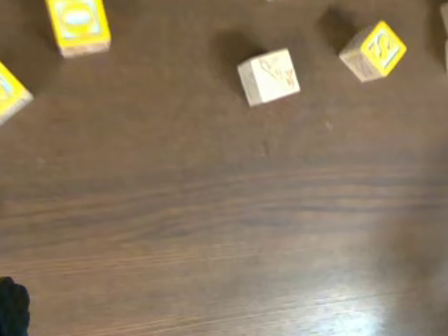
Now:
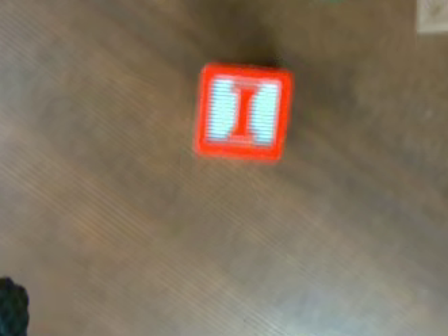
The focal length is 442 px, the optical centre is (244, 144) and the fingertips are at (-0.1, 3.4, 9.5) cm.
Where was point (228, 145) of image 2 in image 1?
out of view
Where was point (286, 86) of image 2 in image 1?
out of view
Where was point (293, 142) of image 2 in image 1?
out of view
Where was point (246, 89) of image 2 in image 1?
out of view
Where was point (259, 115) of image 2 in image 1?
out of view
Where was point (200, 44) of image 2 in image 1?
out of view
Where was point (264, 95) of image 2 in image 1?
out of view
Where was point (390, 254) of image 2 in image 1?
[105, 237]
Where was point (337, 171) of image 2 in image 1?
[18, 227]
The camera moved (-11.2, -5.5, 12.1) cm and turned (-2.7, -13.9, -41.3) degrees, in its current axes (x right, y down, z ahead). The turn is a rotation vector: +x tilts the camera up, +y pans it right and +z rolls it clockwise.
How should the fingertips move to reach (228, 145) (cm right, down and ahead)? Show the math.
In image 1: out of view, so can't triangulate
Depth by eye ~ 15.1 cm
Right of the camera = (x - centre x) * depth / focal length = (228 - 244) * 15.1 / 442 = -0.5 cm
Down from the camera = (y - centre y) * depth / focal length = (145 - 144) * 15.1 / 442 = 0.0 cm
From the fingertips = (right, down, depth) - fingertips = (-0.5, 0.0, 15.1) - (-0.1, 3.4, 9.5) = (-0.4, -3.4, 5.6) cm
Would the fingertips close on that exact spot? no
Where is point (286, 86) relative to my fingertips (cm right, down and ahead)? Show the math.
In image 1: out of view, so can't triangulate
Depth by eye ~ 14.8 cm
Right of the camera = (x - centre x) * depth / focal length = (286 - 244) * 14.8 / 442 = 1.4 cm
Down from the camera = (y - centre y) * depth / focal length = (86 - 144) * 14.8 / 442 = -1.9 cm
From the fingertips = (right, down, depth) - fingertips = (1.4, -1.9, 14.8) - (-0.1, 3.4, 9.5) = (1.5, -5.3, 5.3) cm
Would the fingertips close on that exact spot? no
